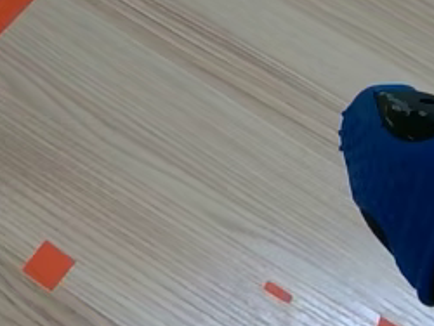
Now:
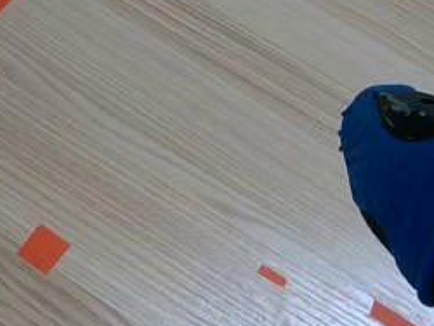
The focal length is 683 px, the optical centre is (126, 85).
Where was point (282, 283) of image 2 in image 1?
[288, 299]
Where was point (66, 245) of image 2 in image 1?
[72, 261]
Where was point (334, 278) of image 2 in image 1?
[339, 294]
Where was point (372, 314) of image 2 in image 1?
out of view
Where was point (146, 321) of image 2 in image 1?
out of view
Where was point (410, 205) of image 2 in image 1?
on the gripper
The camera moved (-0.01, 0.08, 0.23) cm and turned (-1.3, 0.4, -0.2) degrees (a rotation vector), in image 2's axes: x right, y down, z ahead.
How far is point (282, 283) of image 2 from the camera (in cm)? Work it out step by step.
Match in image 1: (288, 299)
Lens distortion: small
With the camera's turn undone = (288, 299) rotated by (1.3, -0.4, 0.2) degrees = (281, 282)
Shift in x = 281 - 282 = -1 px, too small to triangulate
Depth: about 35.5 cm
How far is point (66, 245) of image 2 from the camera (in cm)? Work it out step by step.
Match in image 1: (72, 261)
Lens distortion: small
With the camera's turn undone = (72, 261) rotated by (1.3, -0.4, 0.2) degrees = (67, 244)
Shift in x = 67 - 66 = 1 px, too small to triangulate
Depth: about 34.4 cm
